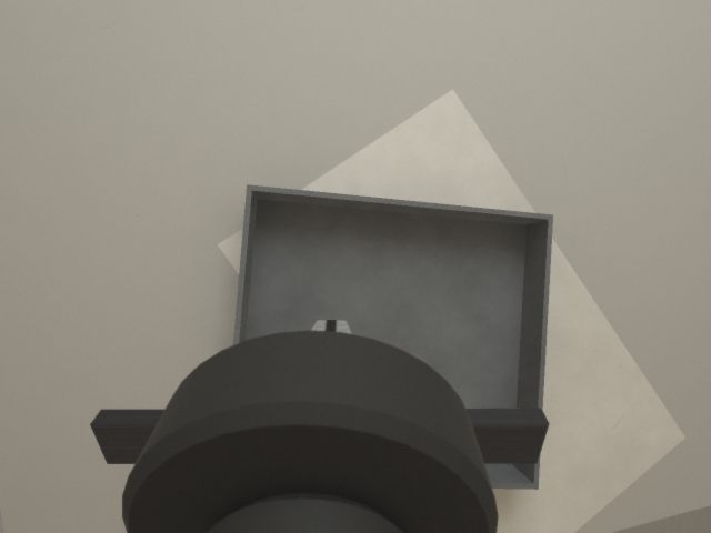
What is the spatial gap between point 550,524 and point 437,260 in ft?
0.893

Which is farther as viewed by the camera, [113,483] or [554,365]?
[554,365]

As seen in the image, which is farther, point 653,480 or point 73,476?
point 653,480

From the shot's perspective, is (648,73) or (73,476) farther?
(648,73)

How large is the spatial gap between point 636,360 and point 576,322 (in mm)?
73

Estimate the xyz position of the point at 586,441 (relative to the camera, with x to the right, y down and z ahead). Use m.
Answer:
(0.221, 0.168, 0.388)

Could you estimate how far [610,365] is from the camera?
0.393 meters

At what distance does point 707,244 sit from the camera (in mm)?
409

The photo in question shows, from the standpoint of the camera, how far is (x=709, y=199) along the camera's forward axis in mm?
411

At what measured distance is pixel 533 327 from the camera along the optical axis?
0.359 metres

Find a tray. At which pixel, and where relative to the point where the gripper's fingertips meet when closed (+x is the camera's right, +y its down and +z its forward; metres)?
(408, 288), offset (0.057, -0.002, 0.217)

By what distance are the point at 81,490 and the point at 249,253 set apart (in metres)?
0.241

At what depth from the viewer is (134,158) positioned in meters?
0.349

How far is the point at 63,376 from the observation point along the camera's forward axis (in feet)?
1.105

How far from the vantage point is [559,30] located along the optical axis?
398 mm

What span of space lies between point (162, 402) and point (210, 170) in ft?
0.672

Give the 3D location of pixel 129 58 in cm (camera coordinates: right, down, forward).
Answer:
(-19.7, -18.1, 35.1)

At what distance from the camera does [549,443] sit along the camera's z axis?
0.383 m
